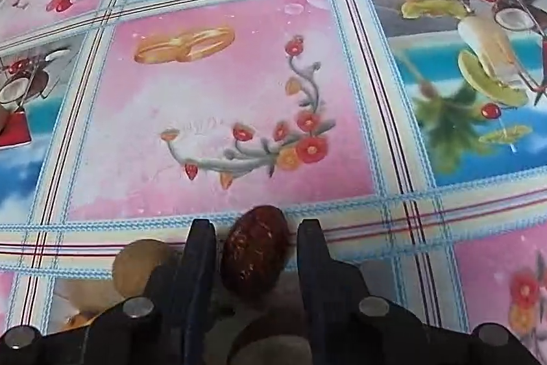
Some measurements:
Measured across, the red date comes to 2.1 centimeters.
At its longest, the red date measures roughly 3.1 centimeters.
